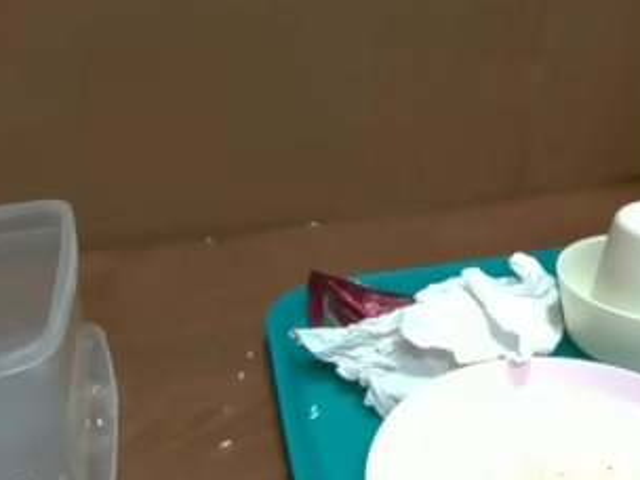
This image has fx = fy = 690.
What distance is pixel (500, 398) from the camera at? Measure in cm. Number only. 36.1
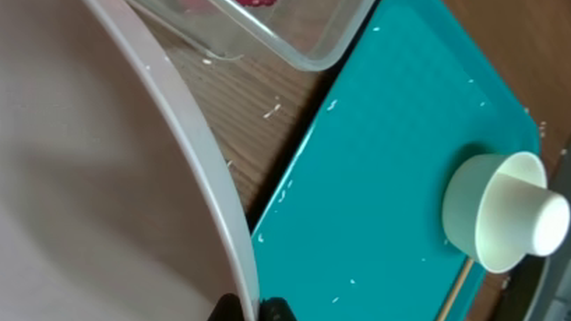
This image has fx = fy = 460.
What distance is pixel (320, 306) from the camera at? Measure in cm. Number only. 38.9
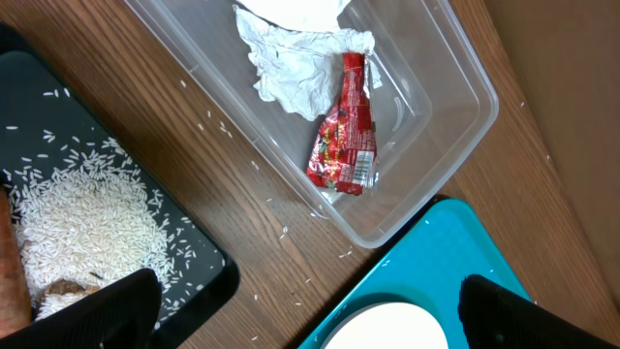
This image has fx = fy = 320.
What distance is pixel (231, 167) from the camera at? Measure in cm. Number only. 30.3
